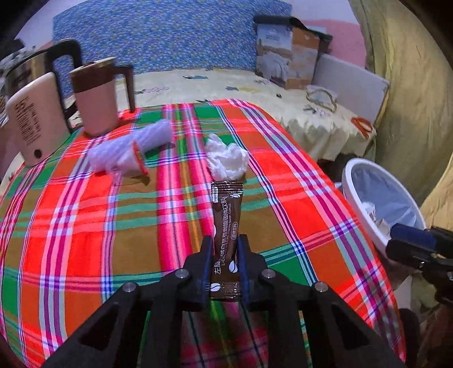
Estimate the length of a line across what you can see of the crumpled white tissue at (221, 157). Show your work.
True span: about 4.3 cm
Edges: (206, 157), (249, 157)
Span in the image = 249 - 206 = 43 px
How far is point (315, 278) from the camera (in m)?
0.12
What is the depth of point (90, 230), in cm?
12.4
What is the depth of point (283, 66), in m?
0.90
